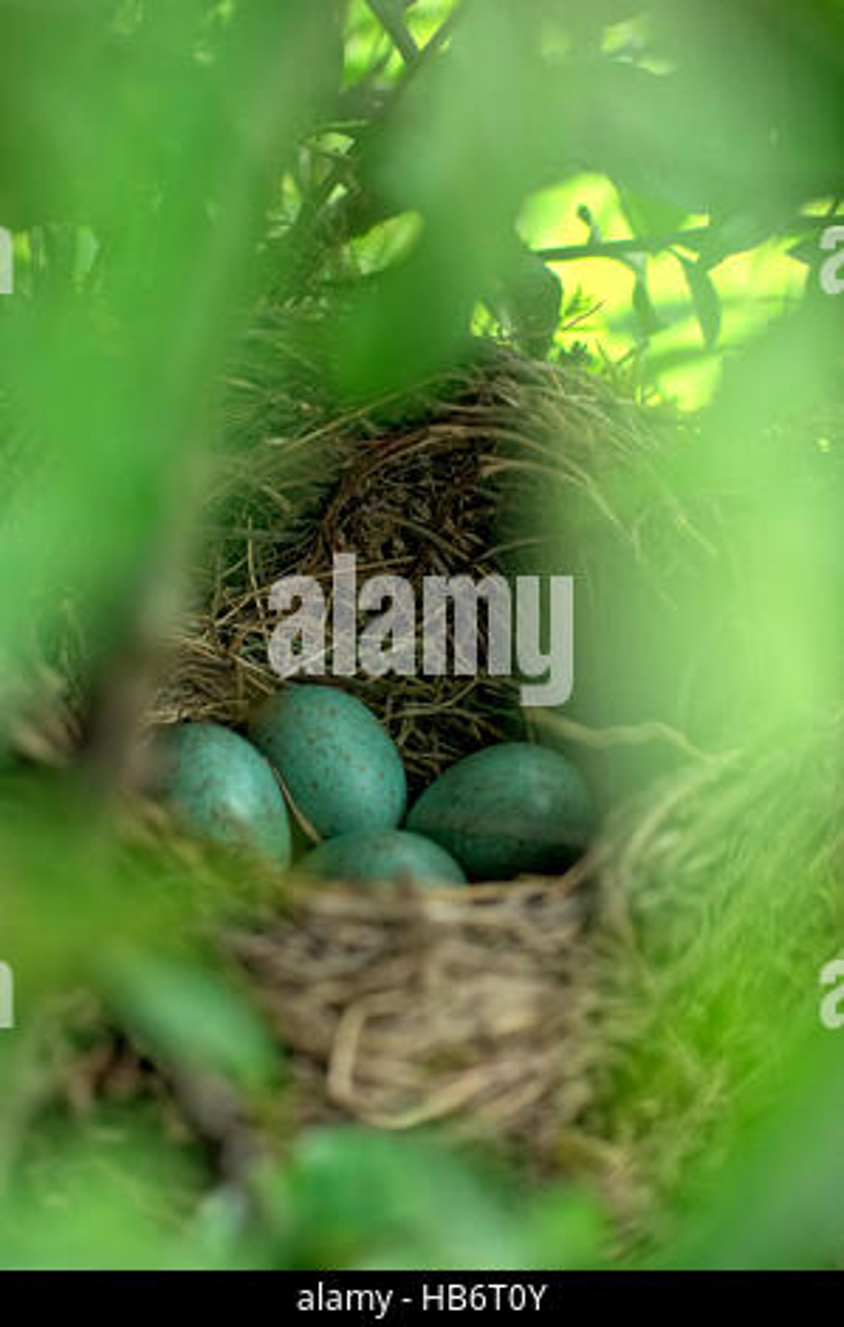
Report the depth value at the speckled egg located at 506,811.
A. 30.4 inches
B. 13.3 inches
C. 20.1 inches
B

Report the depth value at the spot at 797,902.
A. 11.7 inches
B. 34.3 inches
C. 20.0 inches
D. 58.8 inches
A

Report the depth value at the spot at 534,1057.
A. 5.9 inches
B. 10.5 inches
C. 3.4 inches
B

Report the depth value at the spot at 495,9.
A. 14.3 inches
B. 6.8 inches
B

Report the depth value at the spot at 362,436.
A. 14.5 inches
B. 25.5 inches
A

